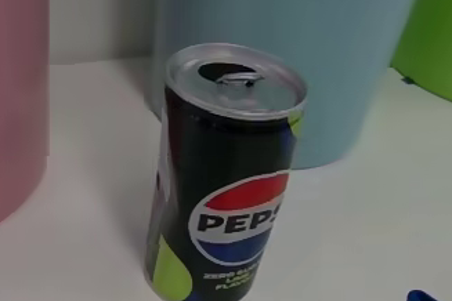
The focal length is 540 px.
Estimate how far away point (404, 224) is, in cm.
30.2
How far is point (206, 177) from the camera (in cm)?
19.1
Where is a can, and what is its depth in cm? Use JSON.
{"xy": [230, 136], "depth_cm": 18.0}
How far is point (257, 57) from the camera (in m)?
0.218
